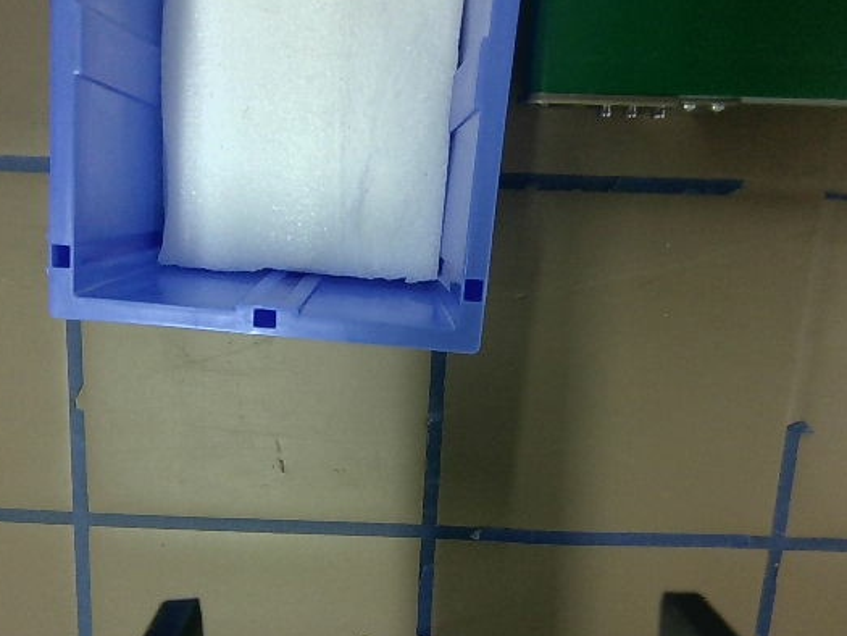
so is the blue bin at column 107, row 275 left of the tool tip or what yep
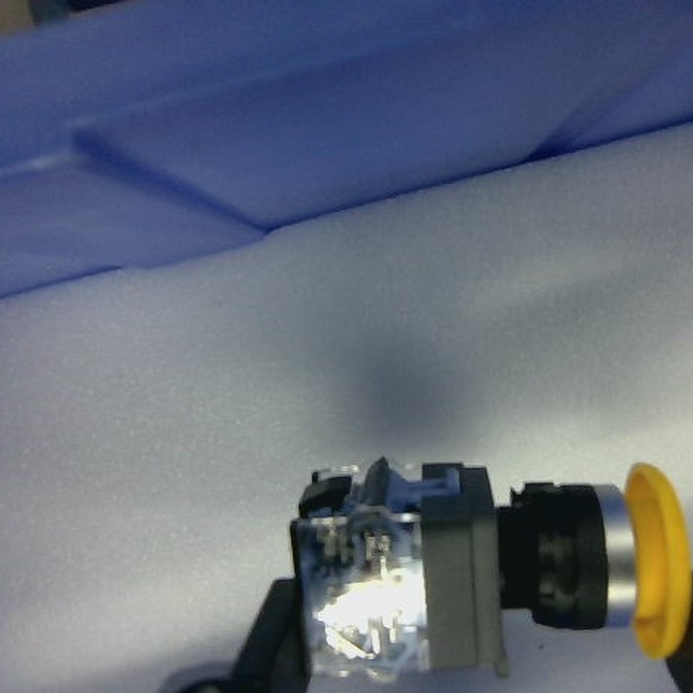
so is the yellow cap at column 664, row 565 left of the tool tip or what nope
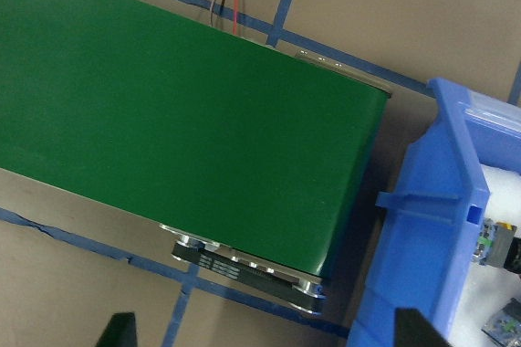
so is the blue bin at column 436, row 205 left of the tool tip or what nope
